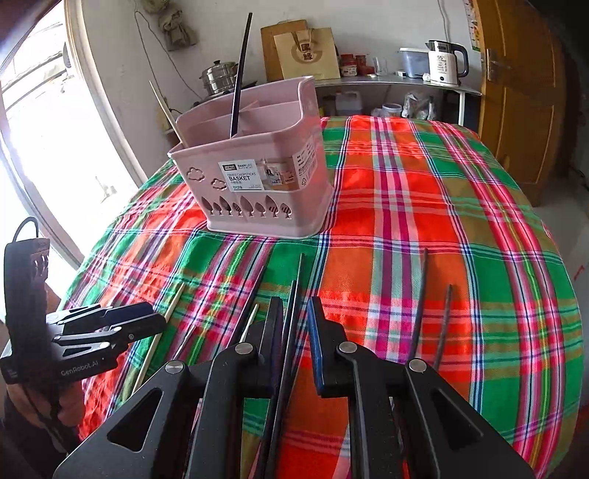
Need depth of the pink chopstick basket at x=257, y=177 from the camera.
About 18.7 cm.
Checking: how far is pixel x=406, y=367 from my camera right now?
Pixel x=406, y=367 sits about 6.5 cm away.
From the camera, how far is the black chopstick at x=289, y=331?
That's 16.1 cm.
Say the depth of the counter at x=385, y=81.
Somewhere near 76.9 cm.
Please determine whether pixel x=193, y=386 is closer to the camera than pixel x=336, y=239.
yes
